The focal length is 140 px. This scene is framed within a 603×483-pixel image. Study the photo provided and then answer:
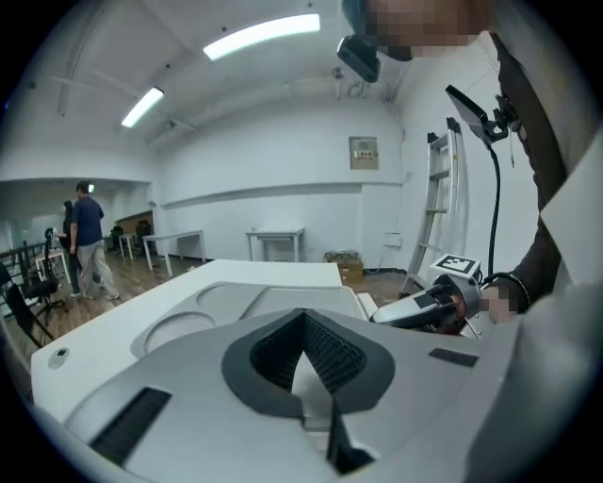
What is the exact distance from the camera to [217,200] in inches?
100.81

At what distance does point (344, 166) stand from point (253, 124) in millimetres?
1805

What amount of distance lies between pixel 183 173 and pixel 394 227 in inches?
173.79

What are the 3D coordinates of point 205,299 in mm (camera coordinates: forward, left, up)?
(183, 148, -90)

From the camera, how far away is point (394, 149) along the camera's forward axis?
1833 mm

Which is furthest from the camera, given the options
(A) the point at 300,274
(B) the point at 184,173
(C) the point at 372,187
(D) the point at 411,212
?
(B) the point at 184,173

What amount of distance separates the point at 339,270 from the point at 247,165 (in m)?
2.364

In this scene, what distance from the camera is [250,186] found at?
2.327 metres

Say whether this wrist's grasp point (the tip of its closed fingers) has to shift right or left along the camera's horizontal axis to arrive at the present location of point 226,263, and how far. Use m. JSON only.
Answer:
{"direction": "left", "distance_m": 0.363}

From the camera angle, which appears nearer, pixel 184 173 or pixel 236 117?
pixel 236 117

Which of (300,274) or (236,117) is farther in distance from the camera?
(236,117)

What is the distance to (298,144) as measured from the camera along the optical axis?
2.067 metres

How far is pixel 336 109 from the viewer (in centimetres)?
183.9

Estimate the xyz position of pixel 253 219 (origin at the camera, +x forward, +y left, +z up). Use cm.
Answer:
(251.1, 90.8, 39.0)

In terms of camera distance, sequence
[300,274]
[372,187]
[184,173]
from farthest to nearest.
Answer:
1. [184,173]
2. [372,187]
3. [300,274]

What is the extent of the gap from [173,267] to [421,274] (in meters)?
4.453

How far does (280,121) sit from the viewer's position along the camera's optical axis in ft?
6.603

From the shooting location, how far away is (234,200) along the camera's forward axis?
2503mm

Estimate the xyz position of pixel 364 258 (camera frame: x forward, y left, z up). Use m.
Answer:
(2.276, -1.014, -0.291)

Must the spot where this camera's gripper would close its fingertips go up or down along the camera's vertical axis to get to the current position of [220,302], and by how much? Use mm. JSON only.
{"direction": "down", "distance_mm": 37}

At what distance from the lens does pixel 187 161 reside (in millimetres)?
2413

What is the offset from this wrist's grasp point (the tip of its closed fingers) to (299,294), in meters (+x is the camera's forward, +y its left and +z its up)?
(0.101, 0.015, -0.030)

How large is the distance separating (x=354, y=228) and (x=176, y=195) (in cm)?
394.6

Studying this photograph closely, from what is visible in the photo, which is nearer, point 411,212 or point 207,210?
point 411,212

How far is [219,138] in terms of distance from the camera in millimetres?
2219

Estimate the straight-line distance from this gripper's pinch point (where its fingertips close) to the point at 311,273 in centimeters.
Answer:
39.7

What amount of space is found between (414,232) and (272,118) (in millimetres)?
2939
